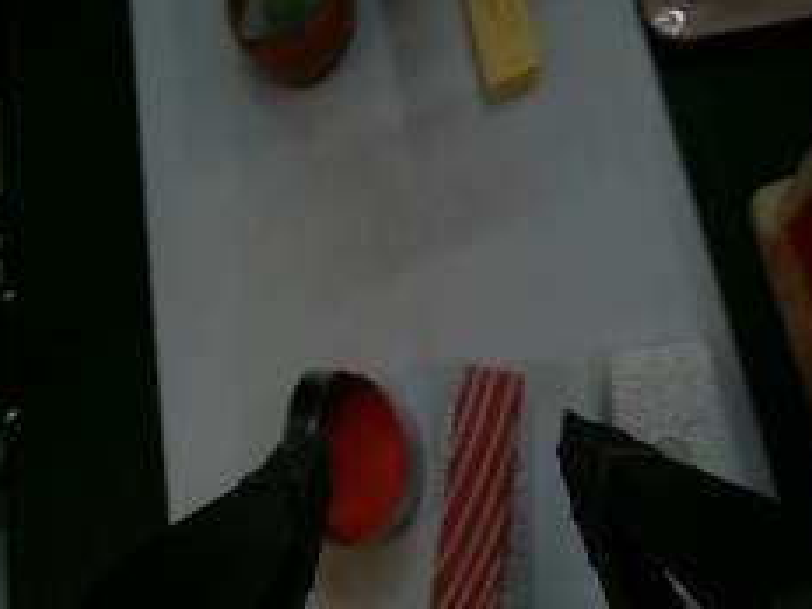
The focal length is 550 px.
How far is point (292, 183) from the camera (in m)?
0.276
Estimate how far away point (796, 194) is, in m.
0.198
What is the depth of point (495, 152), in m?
0.249
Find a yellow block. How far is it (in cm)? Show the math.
Pixel: (498, 8)
Edge pixels: (466, 22), (528, 8)
Span in the image = √((528 - 466)² + (22 - 8)²) = 64 px
Real span ≈ 2.8 cm
Distance from the camera = focal length · real span / span in the image = 550 · 2.8 / 64 = 24.1 cm
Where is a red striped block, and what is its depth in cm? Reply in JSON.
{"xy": [488, 498], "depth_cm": 19.5}
